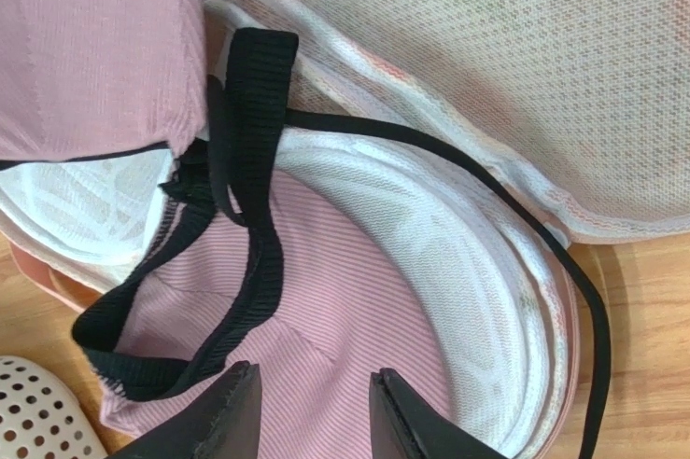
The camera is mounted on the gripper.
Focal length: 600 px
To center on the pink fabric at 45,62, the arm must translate left.
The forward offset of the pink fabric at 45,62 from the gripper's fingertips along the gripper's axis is 99 millimetres.
